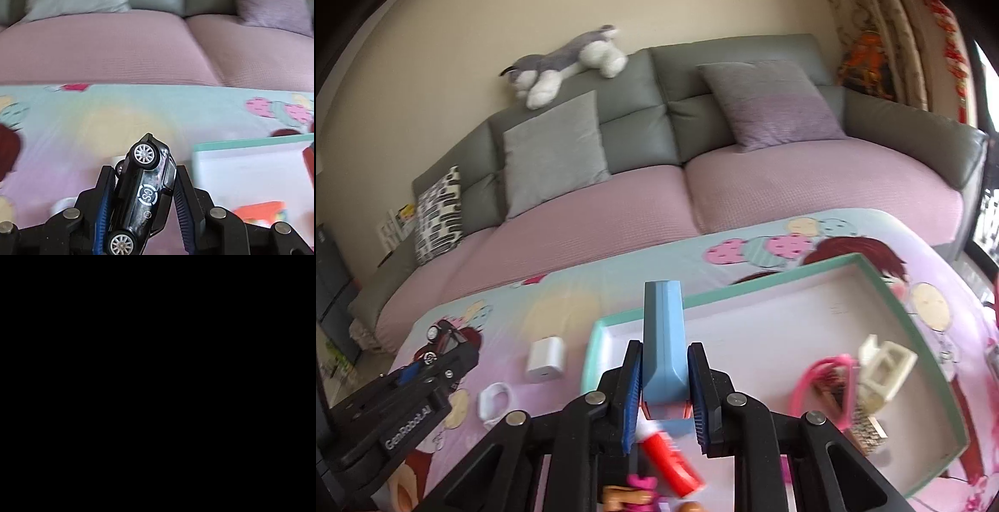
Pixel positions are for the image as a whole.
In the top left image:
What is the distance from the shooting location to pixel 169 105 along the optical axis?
0.352 meters

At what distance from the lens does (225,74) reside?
1.666 ft

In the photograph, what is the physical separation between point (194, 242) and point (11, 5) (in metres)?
1.136

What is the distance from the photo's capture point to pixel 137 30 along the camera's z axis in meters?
0.584

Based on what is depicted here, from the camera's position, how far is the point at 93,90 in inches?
14.59

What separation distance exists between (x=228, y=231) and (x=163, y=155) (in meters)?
0.049

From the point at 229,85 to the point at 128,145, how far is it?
304 mm

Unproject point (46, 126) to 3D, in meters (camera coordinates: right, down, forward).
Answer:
(-0.163, 0.000, 0.298)

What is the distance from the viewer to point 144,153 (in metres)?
0.104

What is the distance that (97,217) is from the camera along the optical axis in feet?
0.262

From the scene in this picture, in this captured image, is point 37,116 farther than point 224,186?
Yes

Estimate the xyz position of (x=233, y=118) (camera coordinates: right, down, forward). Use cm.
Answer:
(12.3, -1.3, 34.0)

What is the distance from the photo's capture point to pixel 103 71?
0.432 m

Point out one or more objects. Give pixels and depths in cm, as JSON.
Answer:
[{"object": "black toy car", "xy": [142, 199], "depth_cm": 9.5}, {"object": "tray", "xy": [268, 152], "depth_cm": 28.5}]

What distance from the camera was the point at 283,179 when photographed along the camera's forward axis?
25.6 cm

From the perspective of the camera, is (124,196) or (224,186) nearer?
(124,196)

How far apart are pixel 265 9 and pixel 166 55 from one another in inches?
20.72

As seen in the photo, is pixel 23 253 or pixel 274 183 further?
pixel 274 183
